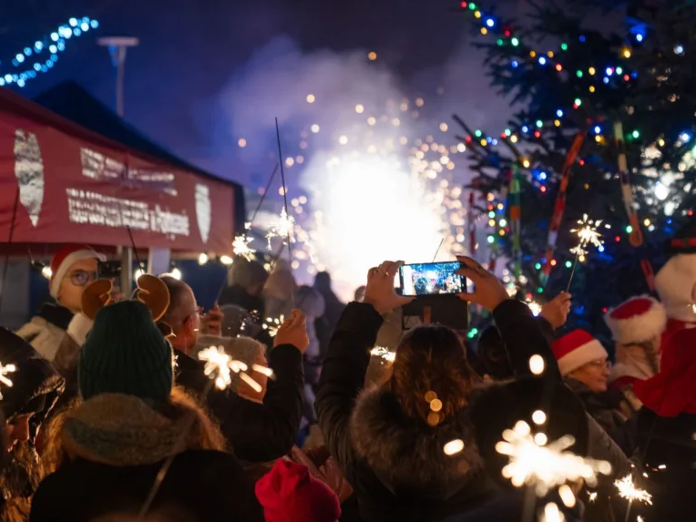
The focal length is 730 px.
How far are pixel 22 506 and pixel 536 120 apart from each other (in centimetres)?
875

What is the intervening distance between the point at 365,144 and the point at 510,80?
59.1ft

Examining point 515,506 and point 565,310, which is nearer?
point 515,506

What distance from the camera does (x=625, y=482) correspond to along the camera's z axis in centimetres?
307

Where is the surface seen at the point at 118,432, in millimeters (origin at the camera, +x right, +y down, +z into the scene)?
(-585, 438, 1881)

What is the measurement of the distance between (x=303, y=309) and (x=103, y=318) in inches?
239

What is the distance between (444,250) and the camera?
74.8 feet

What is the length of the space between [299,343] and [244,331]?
9.32ft

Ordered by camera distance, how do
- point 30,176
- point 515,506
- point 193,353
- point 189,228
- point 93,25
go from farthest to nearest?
1. point 93,25
2. point 189,228
3. point 30,176
4. point 193,353
5. point 515,506

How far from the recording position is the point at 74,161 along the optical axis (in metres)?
4.91

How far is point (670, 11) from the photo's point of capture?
7.64 meters

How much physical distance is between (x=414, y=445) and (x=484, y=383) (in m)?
0.30

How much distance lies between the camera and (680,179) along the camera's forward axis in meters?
7.98

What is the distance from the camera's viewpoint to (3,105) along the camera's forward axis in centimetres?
407

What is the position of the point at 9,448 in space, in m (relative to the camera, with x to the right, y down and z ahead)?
(-1.17, 0.65, 2.54)

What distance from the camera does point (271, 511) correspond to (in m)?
2.23

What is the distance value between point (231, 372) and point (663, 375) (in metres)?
1.89

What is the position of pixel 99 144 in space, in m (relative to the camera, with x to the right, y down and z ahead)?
(-1.78, -0.84, 5.28)

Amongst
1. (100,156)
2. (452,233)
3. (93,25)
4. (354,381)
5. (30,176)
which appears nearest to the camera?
(354,381)

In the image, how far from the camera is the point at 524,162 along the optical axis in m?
9.22

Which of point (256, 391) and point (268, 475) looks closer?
point (268, 475)

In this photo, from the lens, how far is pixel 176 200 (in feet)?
21.6

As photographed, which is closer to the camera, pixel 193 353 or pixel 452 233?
pixel 193 353
